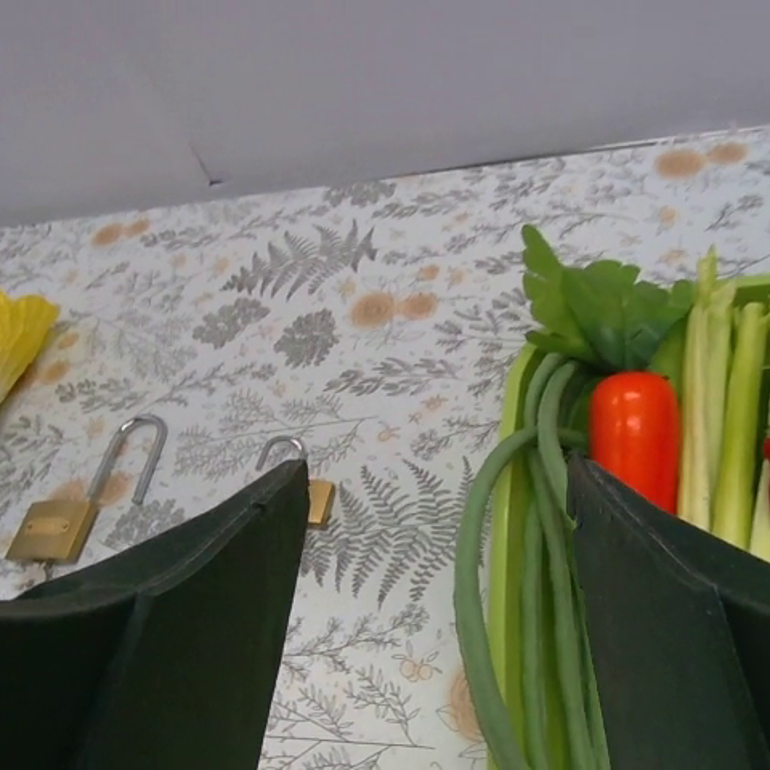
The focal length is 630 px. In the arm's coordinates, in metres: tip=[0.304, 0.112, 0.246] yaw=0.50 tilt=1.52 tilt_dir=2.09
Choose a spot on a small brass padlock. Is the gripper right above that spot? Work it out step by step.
Small brass padlock: pixel (55, 528)
Spot straight below the gripper: (536, 654)
Gap right in the picture: about -0.352 m
Gap up in the picture: about 0.122 m
Picture right, in the arm's axes = (cos(yaw), sin(yaw)) = (cos(0.50), sin(0.50)) = (0.878, 0.479)
Picture up, in the arm's axes = (-sin(yaw), cos(yaw)) = (-0.479, 0.878)
Move = gap right * picture right + gap up * picture up = -0.352 * (0.878, 0.479) + 0.122 * (-0.479, 0.878) = (-0.367, -0.061) m
Goal = tip + move = (0.304, 0.112) + (-0.367, -0.061) = (-0.063, 0.051) m
Length of the move = sqrt((-0.367)^2 + (-0.061)^2) = 0.372 m
Lined up (within 0.02 m)? 0.372 >= 0.02, so no
